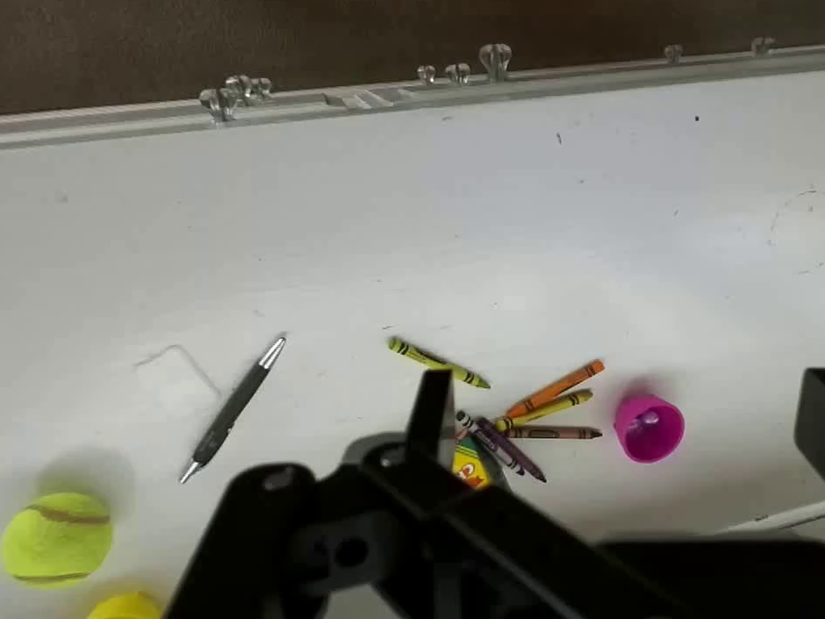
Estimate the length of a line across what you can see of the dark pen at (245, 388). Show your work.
True span ~ 14.0 cm
Opposite edges: (183, 483), (283, 332)
Apparent span = sqrt((283 - 183)**2 + (483 - 332)**2) = 181 px
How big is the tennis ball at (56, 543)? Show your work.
True span ~ 6.0 cm
Opposite edges: (56, 493), (56, 585)
Apparent span = 585 - 493 = 92 px
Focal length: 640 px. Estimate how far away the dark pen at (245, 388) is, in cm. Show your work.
Distance = focal length * true span / apparent span = 640 * 14.0 / 181 = 49.5 cm
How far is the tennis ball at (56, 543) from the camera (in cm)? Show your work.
Distance = focal length * true span / apparent span = 640 * 6.0 / 92 = 41.7 cm
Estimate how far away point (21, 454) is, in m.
0.451
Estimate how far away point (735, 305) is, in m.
0.573
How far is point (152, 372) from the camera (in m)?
0.456
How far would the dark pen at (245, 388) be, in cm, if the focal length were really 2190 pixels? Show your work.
Distance = focal length * true span / apparent span = 2190 * 14.0 / 181 = 169.4 cm
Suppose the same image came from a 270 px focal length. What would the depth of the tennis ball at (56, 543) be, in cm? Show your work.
Distance = focal length * true span / apparent span = 270 * 6.0 / 92 = 17.6 cm
